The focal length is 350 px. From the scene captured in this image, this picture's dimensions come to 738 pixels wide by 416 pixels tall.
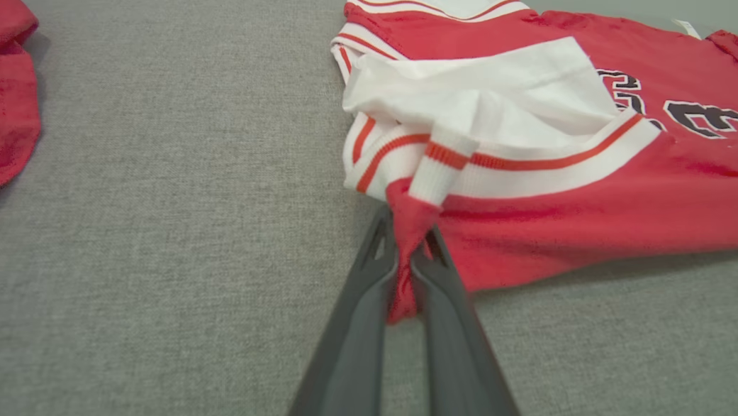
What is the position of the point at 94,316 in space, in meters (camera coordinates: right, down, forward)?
(-0.093, 0.037, 0.121)

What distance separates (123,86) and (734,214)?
324 mm

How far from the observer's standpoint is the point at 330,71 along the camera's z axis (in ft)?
0.692

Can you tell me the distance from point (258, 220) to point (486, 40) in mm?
207

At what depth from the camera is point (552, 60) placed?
0.521 feet

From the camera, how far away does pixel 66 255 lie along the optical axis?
13.2 centimetres

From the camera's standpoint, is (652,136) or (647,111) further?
(647,111)

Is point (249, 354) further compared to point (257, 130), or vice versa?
point (257, 130)

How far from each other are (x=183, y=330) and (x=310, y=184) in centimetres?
7.4

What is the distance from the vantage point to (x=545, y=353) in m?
0.125

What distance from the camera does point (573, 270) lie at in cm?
14.3

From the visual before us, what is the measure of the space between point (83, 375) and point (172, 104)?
0.426 ft

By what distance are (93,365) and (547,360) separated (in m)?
0.154

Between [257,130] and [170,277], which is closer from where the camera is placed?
[170,277]

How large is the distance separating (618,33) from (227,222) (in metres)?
0.350

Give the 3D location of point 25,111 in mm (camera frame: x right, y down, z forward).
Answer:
(-163, -46, 165)

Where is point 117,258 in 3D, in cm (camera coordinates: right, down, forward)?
(-9.3, 1.9, 13.2)

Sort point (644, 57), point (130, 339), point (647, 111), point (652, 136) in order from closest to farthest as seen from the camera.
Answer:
point (130, 339)
point (652, 136)
point (647, 111)
point (644, 57)

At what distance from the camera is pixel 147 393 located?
0.362ft

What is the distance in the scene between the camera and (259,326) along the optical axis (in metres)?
0.123

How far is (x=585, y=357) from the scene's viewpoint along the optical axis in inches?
4.90

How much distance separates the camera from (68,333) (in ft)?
0.385

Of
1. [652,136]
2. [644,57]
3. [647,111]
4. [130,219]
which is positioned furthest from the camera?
[644,57]
